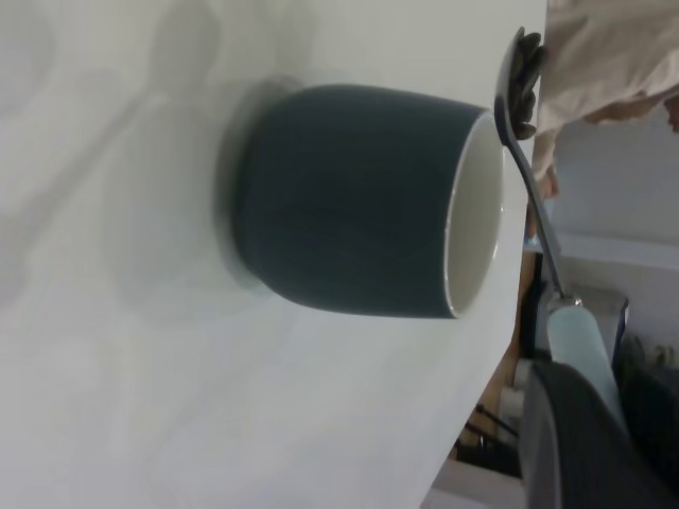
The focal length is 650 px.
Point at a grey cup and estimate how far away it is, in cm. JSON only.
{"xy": [360, 200], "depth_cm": 23.8}
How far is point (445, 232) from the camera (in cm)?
22.3
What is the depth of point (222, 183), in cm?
25.5
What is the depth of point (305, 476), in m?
0.367
